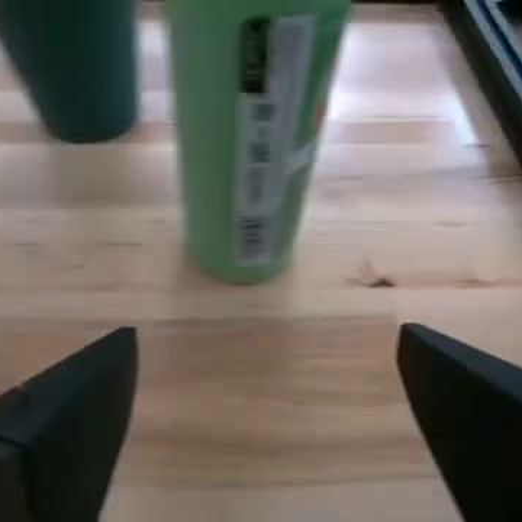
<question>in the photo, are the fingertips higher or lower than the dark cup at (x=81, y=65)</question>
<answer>The fingertips are lower in the photo.</answer>
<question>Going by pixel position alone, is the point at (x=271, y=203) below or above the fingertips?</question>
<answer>In the shot, the point at (x=271, y=203) is above the fingertips.</answer>
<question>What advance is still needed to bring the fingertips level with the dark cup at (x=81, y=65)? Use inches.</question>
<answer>Roughly 5.0 in.</answer>
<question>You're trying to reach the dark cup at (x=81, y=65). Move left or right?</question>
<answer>That's left.</answer>
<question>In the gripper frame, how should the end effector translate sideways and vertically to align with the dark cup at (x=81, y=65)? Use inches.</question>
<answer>Move the gripper 3.0 in to the left and 2.5 in up.</answer>
